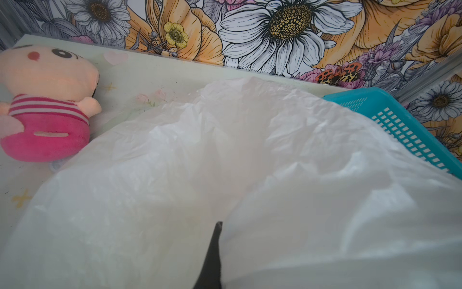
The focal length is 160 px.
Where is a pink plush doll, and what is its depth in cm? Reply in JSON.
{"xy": [50, 79], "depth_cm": 23.5}
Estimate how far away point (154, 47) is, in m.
0.438
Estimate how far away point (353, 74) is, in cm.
55.2
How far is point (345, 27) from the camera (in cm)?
42.6
